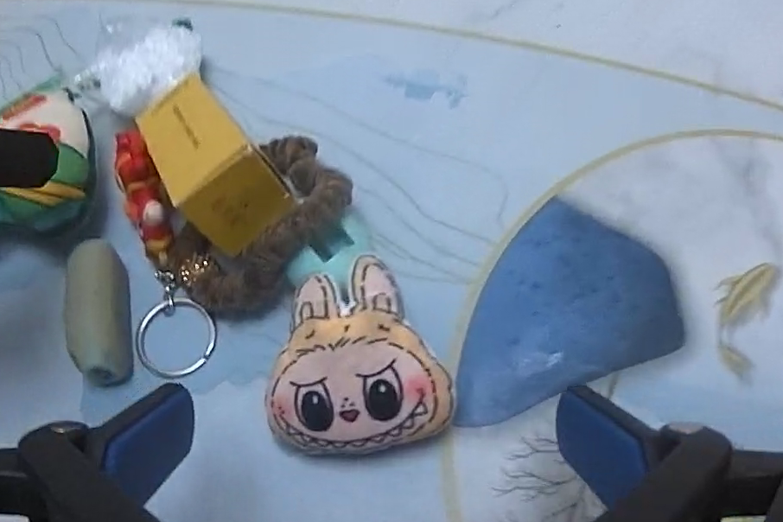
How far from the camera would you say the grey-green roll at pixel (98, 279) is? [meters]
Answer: 0.209 meters
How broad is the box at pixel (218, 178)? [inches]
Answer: 1.2 inches
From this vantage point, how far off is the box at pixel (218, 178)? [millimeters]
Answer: 193 millimeters
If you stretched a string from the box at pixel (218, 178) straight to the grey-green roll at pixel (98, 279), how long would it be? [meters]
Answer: 0.060 meters
